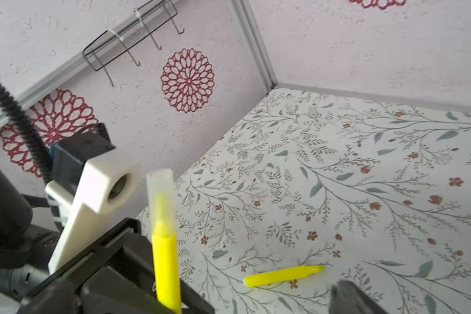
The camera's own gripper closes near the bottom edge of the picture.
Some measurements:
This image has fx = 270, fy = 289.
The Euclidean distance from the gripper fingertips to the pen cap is 0.061 m.
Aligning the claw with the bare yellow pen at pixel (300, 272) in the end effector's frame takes 0.143 m to the right and 0.248 m down.
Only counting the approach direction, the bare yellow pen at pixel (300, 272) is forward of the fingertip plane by 0.217 m.
